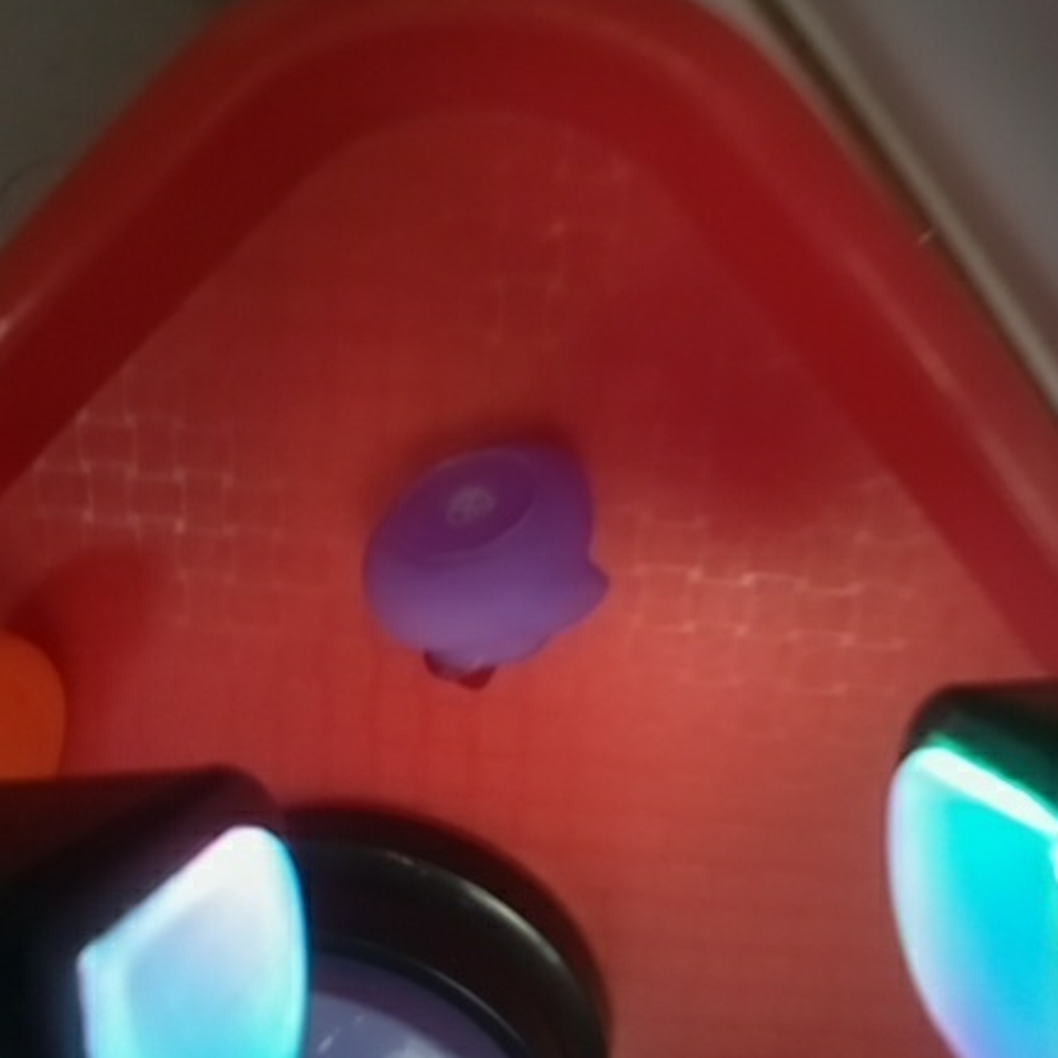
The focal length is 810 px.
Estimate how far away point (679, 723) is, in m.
0.12
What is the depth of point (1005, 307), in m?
0.10
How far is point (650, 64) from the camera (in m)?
0.10
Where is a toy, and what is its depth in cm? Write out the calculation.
Pixel: (483, 552)
Opposite edges: (365, 590), (591, 534)
Span in the image = √((591 − 365)² + (590 − 534)²) = 233 px
Real span ≈ 3.1 cm
Distance = focal length × real span / span in the image = 810 × 3.1 / 233 = 10.8 cm
